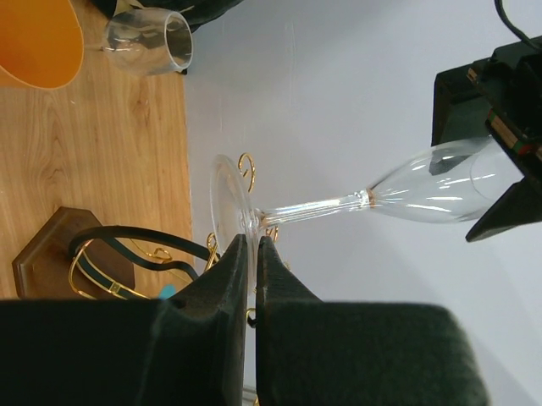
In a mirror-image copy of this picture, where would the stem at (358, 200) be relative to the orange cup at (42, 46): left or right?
left

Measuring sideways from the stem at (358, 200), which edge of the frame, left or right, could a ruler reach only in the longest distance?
left

